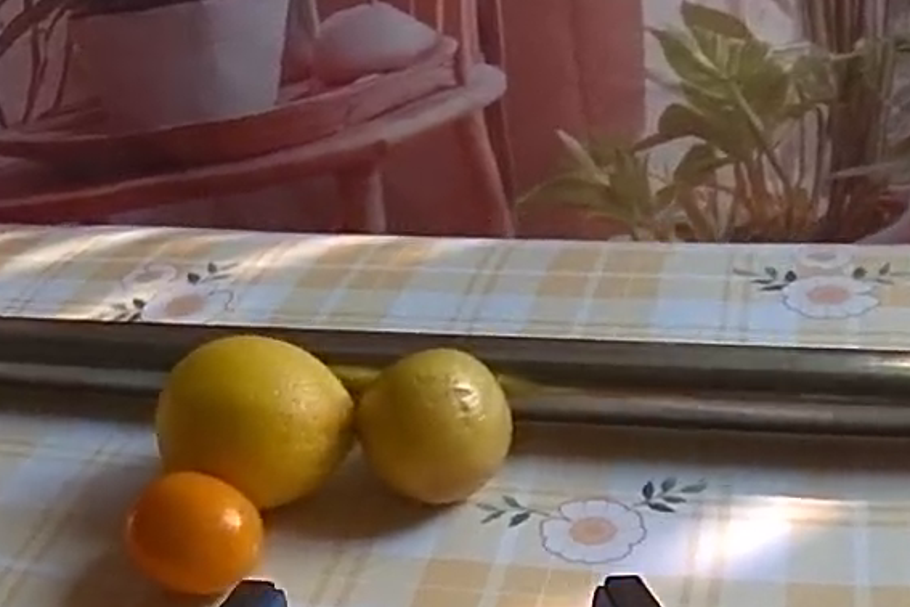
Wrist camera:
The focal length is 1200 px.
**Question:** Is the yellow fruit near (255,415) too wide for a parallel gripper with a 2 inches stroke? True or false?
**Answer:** true

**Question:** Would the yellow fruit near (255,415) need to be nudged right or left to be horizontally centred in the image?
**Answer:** right

